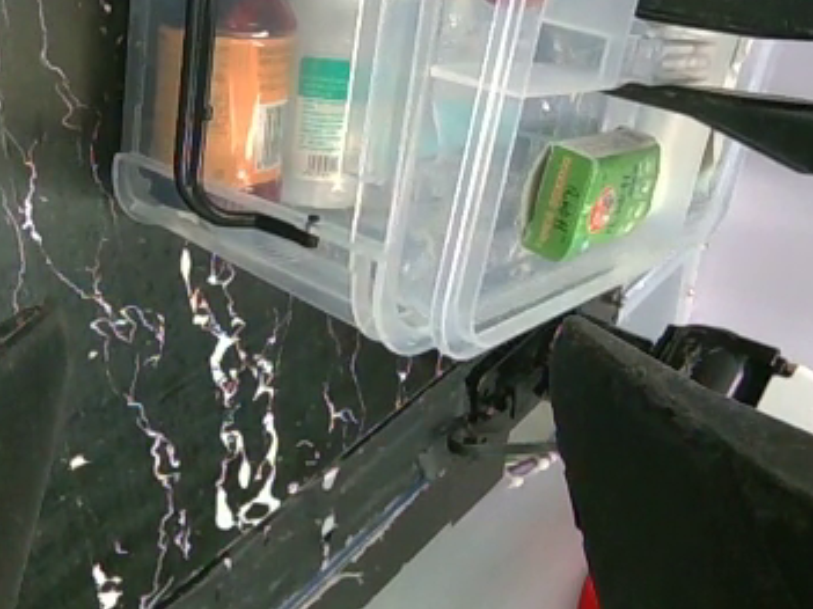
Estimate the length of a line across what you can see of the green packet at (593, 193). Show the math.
Actual size ≈ 3.9 cm
Edges: (578, 254), (608, 133)
Size in the image = √((608 - 578)² + (254 - 133)²) = 125 px
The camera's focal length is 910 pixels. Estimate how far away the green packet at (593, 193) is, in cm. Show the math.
Depth = focal length · actual size / size in the image = 910 · 3.9 / 125 = 28.4 cm
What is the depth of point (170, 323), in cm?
35.1
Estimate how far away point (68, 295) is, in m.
0.310
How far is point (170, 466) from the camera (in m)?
0.374
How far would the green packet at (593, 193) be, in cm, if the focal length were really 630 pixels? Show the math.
Depth = focal length · actual size / size in the image = 630 · 3.9 / 125 = 19.7 cm
